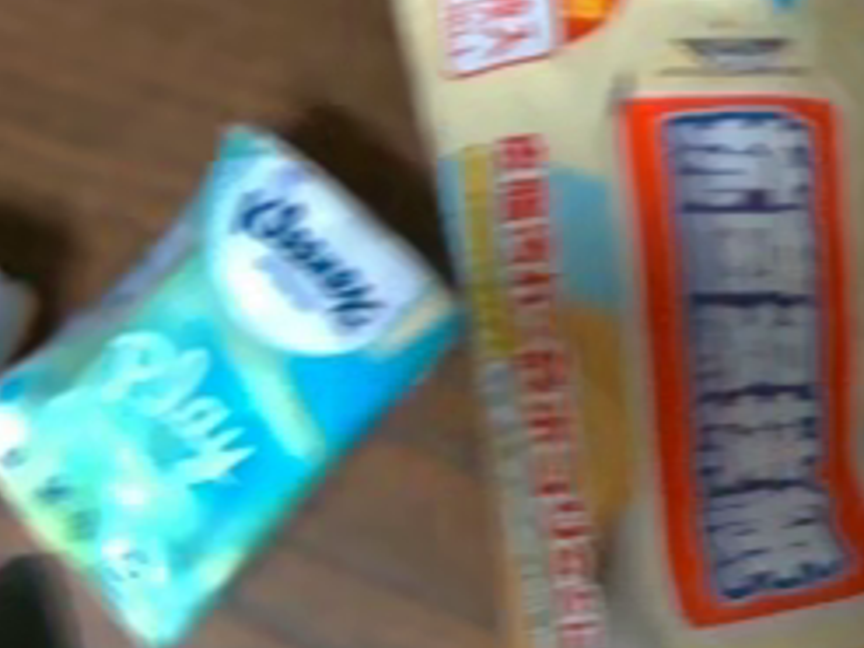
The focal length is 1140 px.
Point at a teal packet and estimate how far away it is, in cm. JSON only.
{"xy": [155, 439], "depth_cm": 17.6}
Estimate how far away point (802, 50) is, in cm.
19.4
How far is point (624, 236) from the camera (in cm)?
18.0
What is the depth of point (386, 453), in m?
0.21
